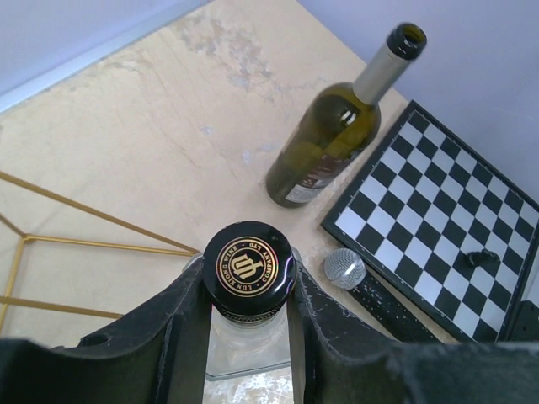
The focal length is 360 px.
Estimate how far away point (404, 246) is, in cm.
52.6
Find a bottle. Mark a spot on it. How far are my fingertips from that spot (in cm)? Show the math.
Where the fingertips would meet: pixel (249, 264), depth ≈ 14.8 cm
Bottle: pixel (338, 124), depth ≈ 34.2 cm
Ahead = object depth − fingertip depth = 34.2 − 14.8 = 19.4 cm
Right of the fingertips ≈ 7.4 cm
Down from the fingertips ≈ -10.1 cm
Straight-line distance = √(ahead² + right² + down²) = √(19.4² + 7.4² + (-10.1)²) = 23.1 cm
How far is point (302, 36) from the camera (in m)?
0.654
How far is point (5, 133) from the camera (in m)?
0.447
